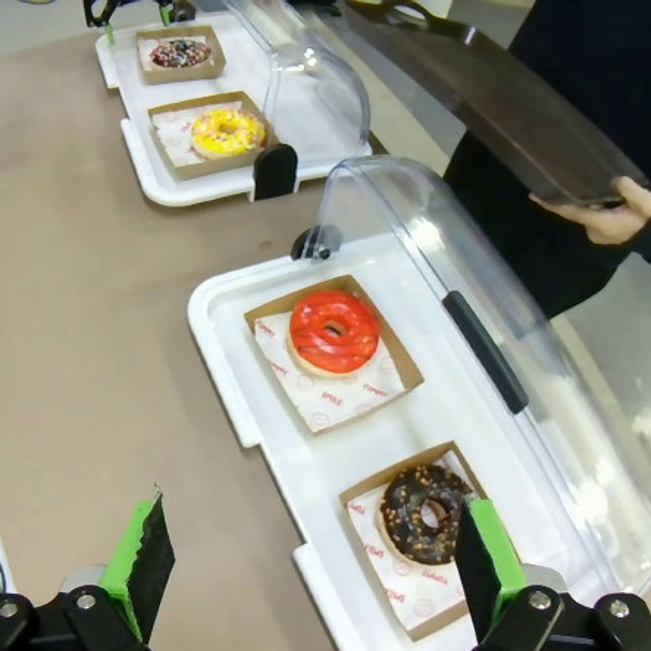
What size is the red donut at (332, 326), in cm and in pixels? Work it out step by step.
True span ≈ 8.7 cm
Opposite edges: (290, 333), (378, 333)
Span in the image = 378 − 290 = 88 px
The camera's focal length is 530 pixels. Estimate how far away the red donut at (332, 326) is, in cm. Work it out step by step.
Depth = focal length × true span ÷ span in the image = 530 × 8.7 ÷ 88 = 52.4 cm
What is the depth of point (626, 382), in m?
1.72
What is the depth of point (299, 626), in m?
0.42
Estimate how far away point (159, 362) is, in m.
0.51
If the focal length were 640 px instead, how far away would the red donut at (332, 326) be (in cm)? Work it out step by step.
Depth = focal length × true span ÷ span in the image = 640 × 8.7 ÷ 88 = 63.3 cm
